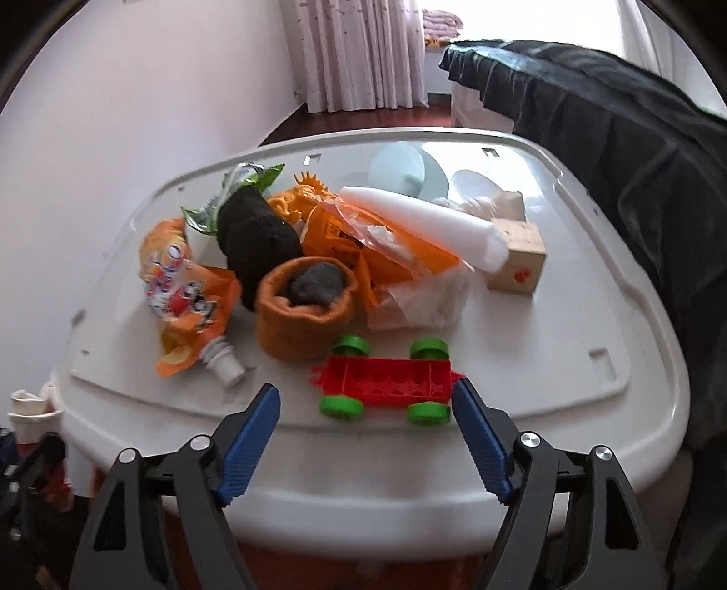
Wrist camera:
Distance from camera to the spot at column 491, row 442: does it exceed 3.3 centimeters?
Yes

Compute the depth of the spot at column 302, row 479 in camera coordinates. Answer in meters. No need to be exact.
Depth: 0.12 meters.

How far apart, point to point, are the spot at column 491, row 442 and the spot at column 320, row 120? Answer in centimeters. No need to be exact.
Approximately 197 centimeters.

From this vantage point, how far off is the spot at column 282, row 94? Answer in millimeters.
That's 1230 millimeters.

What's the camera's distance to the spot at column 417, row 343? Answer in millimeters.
135 millimeters, roughly.

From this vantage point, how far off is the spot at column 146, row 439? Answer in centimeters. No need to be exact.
The spot at column 146, row 439 sits about 13 centimeters away.

